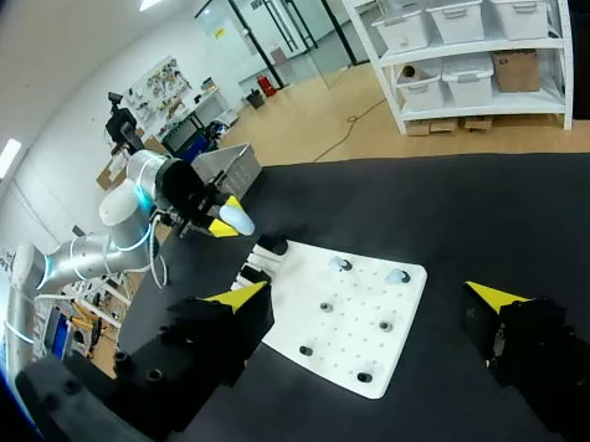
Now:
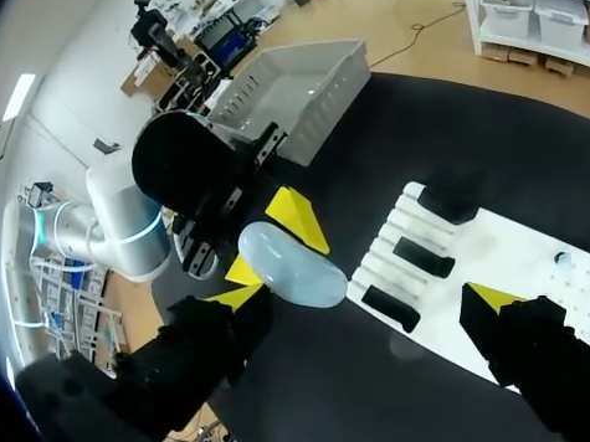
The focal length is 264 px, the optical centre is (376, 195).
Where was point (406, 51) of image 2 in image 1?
[343, 143]
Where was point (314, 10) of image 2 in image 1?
[268, 111]
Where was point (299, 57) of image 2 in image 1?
[221, 161]
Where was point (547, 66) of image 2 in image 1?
[466, 127]
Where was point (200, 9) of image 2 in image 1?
[166, 110]
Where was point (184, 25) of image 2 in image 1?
[152, 125]
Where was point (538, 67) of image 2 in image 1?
[459, 131]
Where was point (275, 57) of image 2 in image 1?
[207, 162]
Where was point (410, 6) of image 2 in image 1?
[347, 100]
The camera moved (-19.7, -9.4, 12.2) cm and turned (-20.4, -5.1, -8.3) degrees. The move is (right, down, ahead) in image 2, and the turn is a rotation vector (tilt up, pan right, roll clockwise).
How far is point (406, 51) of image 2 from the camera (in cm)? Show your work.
Same point in image 1: (343, 143)
Lens distortion: too large to triangulate
Estimated depth ≈ 164.7 cm
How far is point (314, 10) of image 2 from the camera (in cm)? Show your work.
Same point in image 1: (268, 111)
Lens distortion: too large to triangulate
Estimated depth ≈ 270.5 cm
